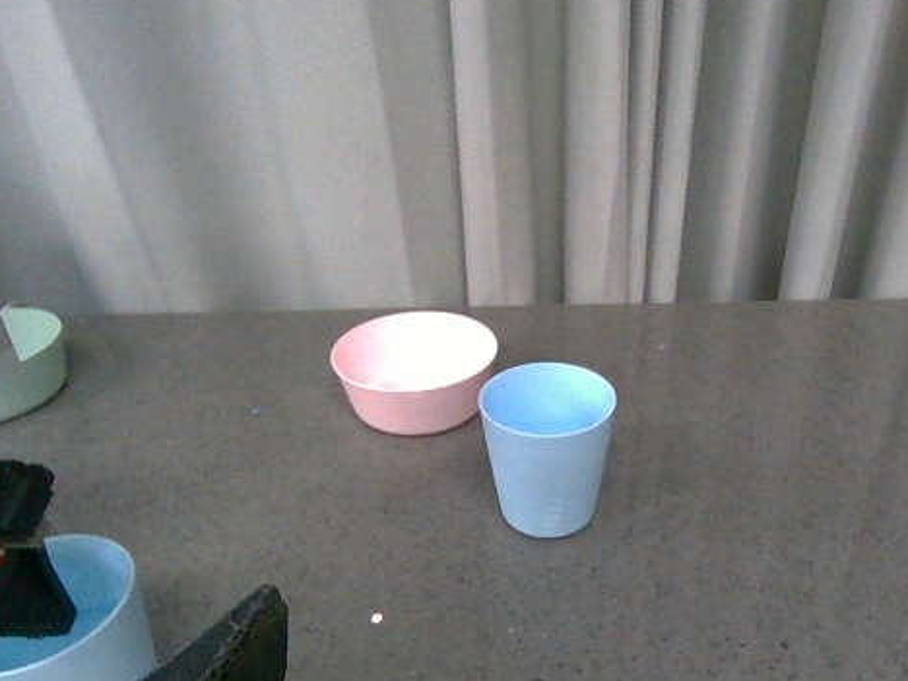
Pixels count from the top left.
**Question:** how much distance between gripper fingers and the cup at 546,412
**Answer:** approx 37.4 centimetres

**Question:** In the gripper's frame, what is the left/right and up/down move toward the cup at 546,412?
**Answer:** left by 0.5 centimetres; down by 15.8 centimetres

